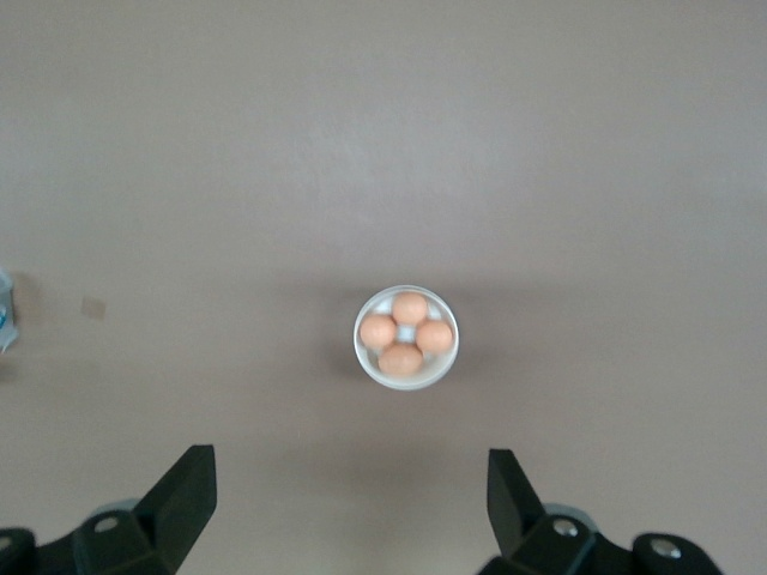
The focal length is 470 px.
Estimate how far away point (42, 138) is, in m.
0.547
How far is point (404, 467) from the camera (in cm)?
60.7
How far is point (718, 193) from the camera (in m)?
0.547
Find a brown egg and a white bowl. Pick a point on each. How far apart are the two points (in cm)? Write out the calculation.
Brown egg: at (400, 359), depth ≈ 53.8 cm
White bowl: at (438, 364), depth ≈ 54.5 cm
Offset across the image ≈ 4.4 cm
Depth offset = 54.5 - 53.8 = 0.7 cm
Distance = √(offset across the image² + depth offset²) = √(4.4² + 0.7²) = 4.5 cm
